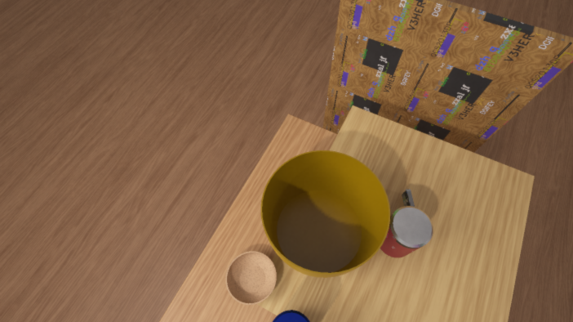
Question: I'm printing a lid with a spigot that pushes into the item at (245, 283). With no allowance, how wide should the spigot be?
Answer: 9.1 centimeters.

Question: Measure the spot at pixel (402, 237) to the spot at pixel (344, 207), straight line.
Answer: 15.8 centimeters.

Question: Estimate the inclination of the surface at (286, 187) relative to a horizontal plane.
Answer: 82°.

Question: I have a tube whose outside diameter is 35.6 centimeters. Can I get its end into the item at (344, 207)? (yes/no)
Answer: No.

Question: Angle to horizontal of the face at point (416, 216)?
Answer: 0°.

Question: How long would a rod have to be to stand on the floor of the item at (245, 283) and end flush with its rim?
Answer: 2.4 centimeters.

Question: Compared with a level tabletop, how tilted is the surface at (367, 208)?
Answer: 82°.

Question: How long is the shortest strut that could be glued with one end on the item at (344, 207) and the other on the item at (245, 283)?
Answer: 2.1 centimeters.

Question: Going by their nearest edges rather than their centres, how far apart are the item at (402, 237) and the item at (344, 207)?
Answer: 1.4 centimeters.

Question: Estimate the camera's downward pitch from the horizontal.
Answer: 63°.

